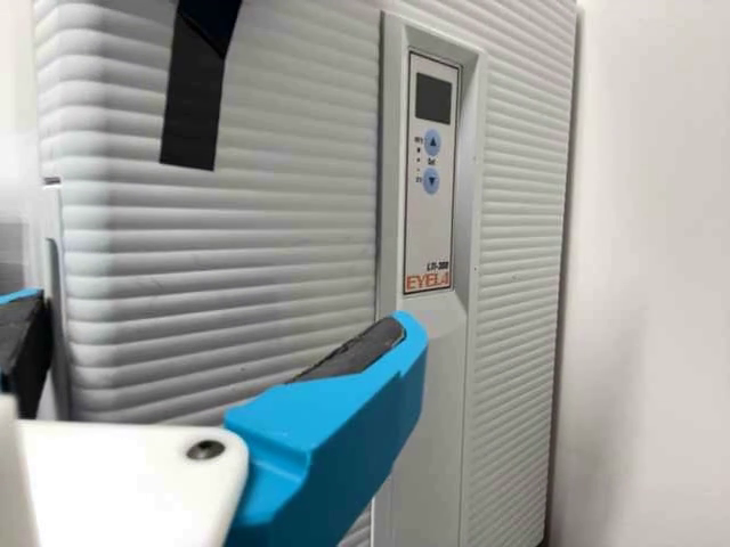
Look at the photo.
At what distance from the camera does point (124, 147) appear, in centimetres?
13.9 cm

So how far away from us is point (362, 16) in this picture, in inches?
7.3 in

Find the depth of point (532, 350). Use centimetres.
27.9 cm

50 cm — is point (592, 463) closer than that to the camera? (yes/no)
yes

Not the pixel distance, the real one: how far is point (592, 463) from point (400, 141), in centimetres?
22.2 cm

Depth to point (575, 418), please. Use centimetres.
30.4 cm

